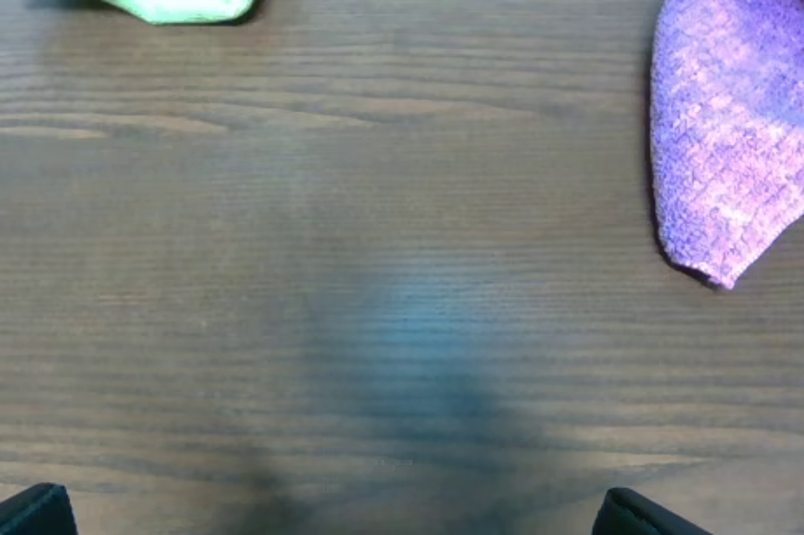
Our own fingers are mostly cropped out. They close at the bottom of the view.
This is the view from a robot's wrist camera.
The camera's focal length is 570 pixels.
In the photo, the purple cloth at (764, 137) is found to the right of the gripper.
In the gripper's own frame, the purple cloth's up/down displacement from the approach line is 3 cm up.
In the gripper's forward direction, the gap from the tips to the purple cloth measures 21 cm.
